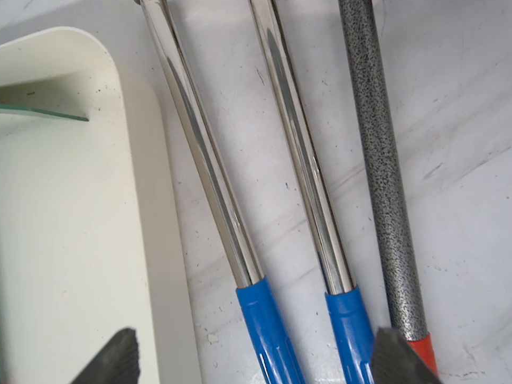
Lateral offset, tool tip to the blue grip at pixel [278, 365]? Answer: About 1.3 cm to the right.
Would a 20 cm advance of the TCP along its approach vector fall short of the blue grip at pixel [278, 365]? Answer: no
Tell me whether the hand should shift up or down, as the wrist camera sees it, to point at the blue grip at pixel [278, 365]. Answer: The answer is down.
